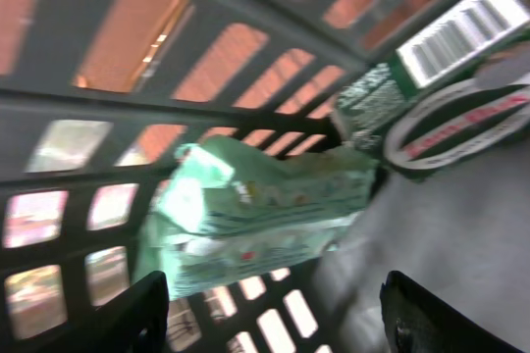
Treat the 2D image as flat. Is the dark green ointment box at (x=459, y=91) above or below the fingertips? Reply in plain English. The dark green ointment box at (x=459, y=91) appears above the fingertips in the 2D image.
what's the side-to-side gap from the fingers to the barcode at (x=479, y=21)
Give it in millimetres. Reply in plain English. To line the gripper up with the barcode at (x=479, y=21), it needs to move 60 mm right.
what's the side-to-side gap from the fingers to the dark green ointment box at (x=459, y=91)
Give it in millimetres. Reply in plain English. To line the gripper up with the dark green ointment box at (x=459, y=91), it needs to move 60 mm right.
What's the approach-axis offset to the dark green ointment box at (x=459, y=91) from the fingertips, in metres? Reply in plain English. The forward offset of the dark green ointment box at (x=459, y=91) from the gripper's fingertips along the gripper's pointing direction is 0.032 m.
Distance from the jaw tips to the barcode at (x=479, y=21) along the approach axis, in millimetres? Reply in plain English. The approach-axis offset between the TCP and the barcode at (x=479, y=21) is 31 mm.
